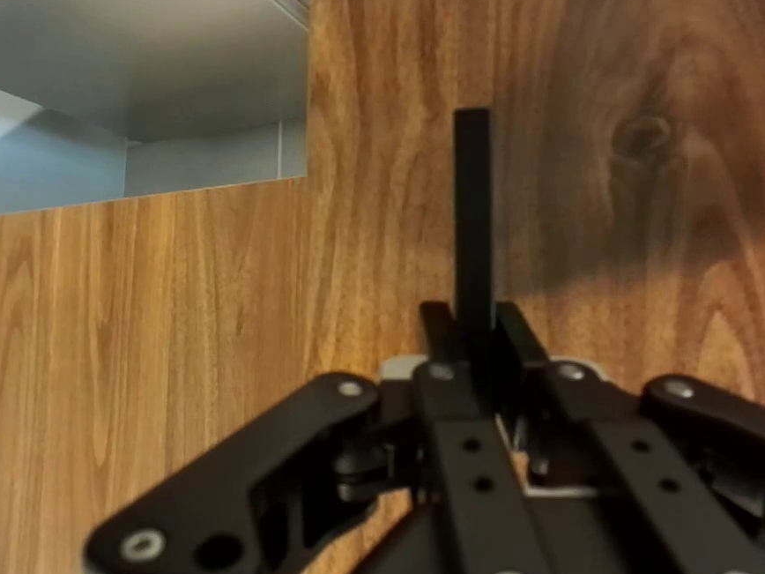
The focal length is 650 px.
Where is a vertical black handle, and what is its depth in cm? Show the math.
Pixel: (472, 197)
Opposite edges: (472, 108), (475, 350)
Size in the image = √((475 − 472)² + (350 − 108)²) = 242 px
Physical size ≈ 5.6 cm
Depth = focal length × physical size ÷ size in the image = 650 × 5.6 ÷ 242 = 15.0 cm
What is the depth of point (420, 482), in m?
0.111
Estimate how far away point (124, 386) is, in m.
0.477
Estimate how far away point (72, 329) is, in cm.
50.5
